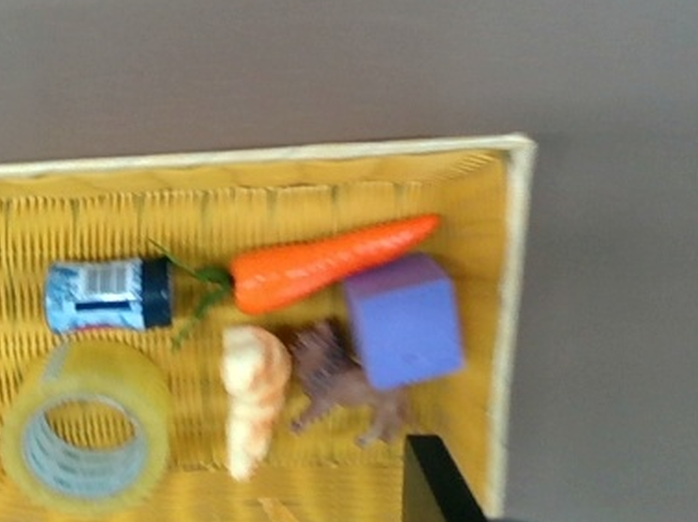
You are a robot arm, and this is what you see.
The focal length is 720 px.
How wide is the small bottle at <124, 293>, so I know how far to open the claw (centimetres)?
3.9 centimetres.
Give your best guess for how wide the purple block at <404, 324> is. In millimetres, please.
65 millimetres.
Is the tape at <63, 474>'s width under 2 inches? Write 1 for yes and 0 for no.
0
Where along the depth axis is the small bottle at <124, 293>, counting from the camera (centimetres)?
44.6 centimetres.
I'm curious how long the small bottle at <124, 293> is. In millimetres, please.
78 millimetres.
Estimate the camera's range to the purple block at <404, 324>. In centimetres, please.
43.7 centimetres.
